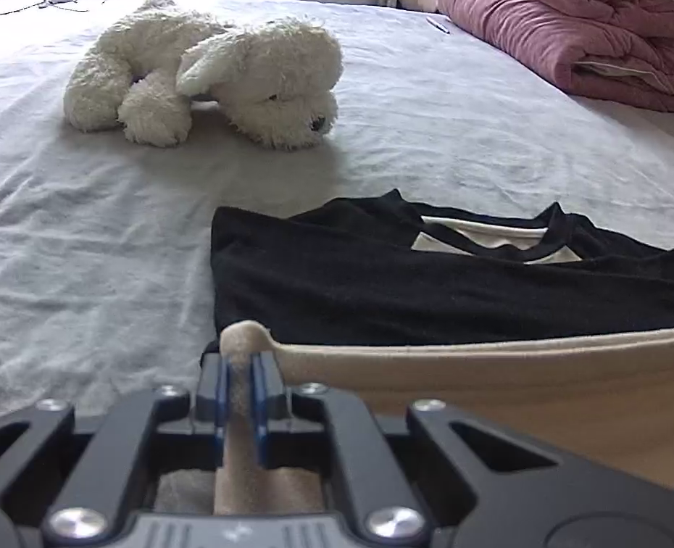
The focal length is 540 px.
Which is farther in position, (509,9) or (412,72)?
(509,9)

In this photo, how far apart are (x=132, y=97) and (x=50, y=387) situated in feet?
1.011

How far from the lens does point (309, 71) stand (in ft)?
1.498

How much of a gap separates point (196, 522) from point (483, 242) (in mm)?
354

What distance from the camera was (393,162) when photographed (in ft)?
1.607

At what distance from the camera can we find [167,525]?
6.0 centimetres

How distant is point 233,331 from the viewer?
0.524 ft

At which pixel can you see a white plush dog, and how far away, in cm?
(214, 75), 42.8 cm

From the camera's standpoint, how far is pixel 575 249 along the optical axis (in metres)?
0.394

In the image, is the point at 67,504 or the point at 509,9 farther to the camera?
the point at 509,9

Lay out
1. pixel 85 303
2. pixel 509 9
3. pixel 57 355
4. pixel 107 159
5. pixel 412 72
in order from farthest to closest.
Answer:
pixel 509 9, pixel 412 72, pixel 107 159, pixel 85 303, pixel 57 355

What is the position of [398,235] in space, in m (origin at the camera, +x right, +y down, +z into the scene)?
(0.042, -0.025, 0.367)

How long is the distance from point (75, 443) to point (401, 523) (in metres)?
0.056

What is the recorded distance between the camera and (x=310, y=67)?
455 millimetres

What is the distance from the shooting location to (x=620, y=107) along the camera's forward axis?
0.863 meters

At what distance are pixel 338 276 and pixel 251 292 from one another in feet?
0.176

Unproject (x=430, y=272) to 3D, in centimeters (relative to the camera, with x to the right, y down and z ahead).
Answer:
(5.8, -0.1, 33.0)

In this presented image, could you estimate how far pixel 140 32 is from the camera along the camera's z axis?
494mm
